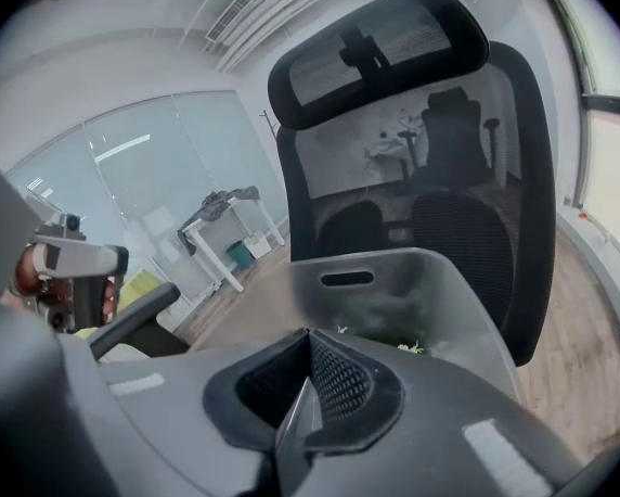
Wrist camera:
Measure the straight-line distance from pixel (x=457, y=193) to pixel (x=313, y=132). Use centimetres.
27.7
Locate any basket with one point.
(x=397, y=287)
